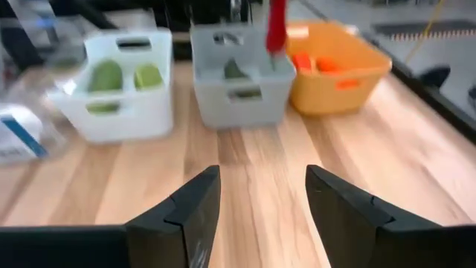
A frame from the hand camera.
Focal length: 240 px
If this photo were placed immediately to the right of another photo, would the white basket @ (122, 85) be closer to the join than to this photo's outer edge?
yes
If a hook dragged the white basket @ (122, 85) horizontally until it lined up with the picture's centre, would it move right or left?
right
